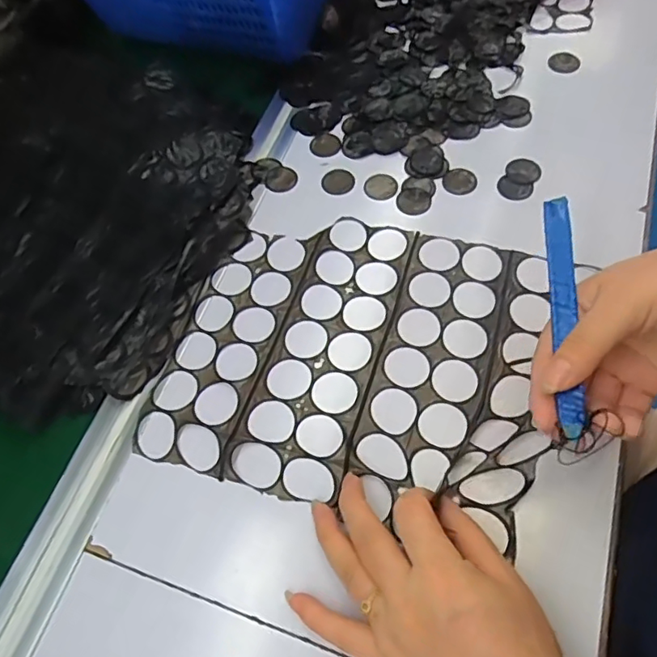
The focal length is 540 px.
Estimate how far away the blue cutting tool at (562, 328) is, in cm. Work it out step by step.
Edge pixels: (554, 198), (574, 441)
True size parallel to the image plane ≈ 13.6 cm
Size in pixels = √((574 − 554)² + (441 − 198)²) = 244 px
Distance from the camera = focal length × true size / size in pixels = 540 × 13.6 / 244 = 30.1 cm
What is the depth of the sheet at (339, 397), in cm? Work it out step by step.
Edge pixels: (174, 354), (549, 448)
True size parallel to the image plane ≈ 27.4 cm
Size in pixels = √((549 − 174)² + (448 − 354)²) = 387 px
Distance from the camera = focal length × true size / size in pixels = 540 × 27.4 / 387 = 38.2 cm
